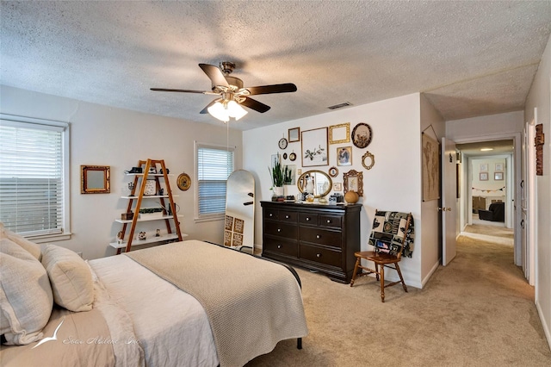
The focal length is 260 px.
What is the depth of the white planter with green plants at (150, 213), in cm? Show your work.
Edge pixels: (139, 214), (162, 212)
True span ≈ 34.0 cm
Span in the image = √((162 − 139)² + (214 − 212)²) = 23 px
Depth = focal length × true span / span in the image = 260 × 34.0 / 23 = 384.3 cm
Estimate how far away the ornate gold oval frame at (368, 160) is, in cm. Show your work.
Edge pixels: (368, 151), (368, 170)
True span ≈ 26.2 cm
Span in the image = 170 − 151 = 19 px
Depth = focal length × true span / span in the image = 260 × 26.2 / 19 = 358.5 cm
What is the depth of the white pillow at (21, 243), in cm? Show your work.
Edge pixels: (3, 228), (41, 255)
True span ≈ 28.6 cm
Span in the image = √((41 − 3)² + (255 − 228)²) = 47 px
Depth = focal length × true span / span in the image = 260 × 28.6 / 47 = 158.2 cm
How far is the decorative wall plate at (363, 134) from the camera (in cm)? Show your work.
Edge pixels: (361, 122), (361, 148)
True span ≈ 37.0 cm
Span in the image = 148 − 122 = 26 px
Depth = focal length × true span / span in the image = 260 × 37.0 / 26 = 370.0 cm
